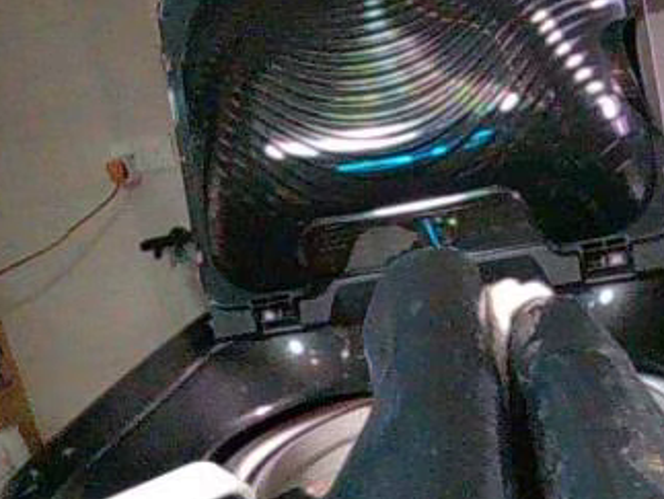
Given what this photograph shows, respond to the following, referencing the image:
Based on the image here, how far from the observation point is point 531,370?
3.08 inches

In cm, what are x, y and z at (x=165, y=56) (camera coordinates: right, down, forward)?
(-15.9, -18.7, 83.6)

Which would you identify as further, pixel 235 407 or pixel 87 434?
pixel 235 407

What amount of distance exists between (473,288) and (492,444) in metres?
0.030

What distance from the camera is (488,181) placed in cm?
74.1

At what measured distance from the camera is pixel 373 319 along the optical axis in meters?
0.090

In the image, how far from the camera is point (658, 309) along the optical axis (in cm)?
71.7

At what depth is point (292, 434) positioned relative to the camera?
0.882m

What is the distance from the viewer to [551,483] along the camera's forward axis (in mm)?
65

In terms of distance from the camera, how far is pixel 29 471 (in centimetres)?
66.0

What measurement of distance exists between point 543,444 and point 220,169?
2.527ft

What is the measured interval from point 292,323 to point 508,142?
0.307 meters

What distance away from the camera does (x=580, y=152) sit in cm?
70.7

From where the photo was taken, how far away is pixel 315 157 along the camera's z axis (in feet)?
2.581

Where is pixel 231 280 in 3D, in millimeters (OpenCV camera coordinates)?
(-103, 32, 882)

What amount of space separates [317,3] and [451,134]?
173mm

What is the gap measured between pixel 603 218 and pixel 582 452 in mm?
691

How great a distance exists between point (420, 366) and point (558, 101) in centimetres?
67.5

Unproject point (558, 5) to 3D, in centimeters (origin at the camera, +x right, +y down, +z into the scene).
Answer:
(19.6, -21.3, 71.1)
